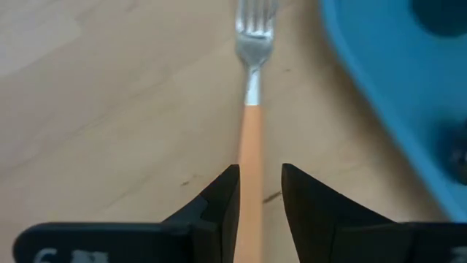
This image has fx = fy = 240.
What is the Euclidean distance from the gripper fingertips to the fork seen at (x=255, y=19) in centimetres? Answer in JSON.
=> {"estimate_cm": 10.4}
